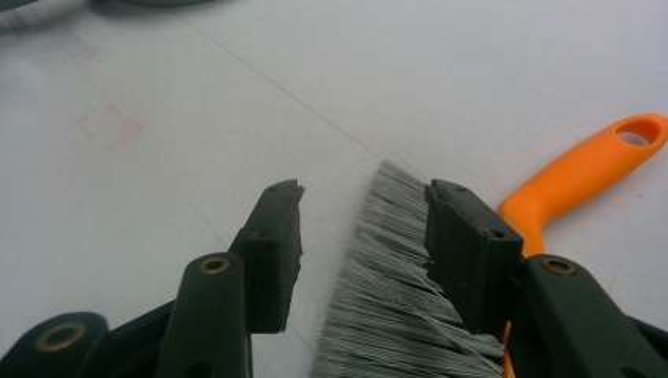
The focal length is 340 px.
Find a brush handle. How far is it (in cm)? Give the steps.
Pixel: (599, 161)
Edges: (566, 152), (600, 192)
Apparent span = √((600 − 566)² + (192 − 152)²) = 52 px
True span ≈ 2.4 cm
Distance = focal length × true span ÷ apparent span = 340 × 2.4 ÷ 52 = 15.7 cm
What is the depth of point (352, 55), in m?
0.251
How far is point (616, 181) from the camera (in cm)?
16.7
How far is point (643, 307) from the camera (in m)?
0.140
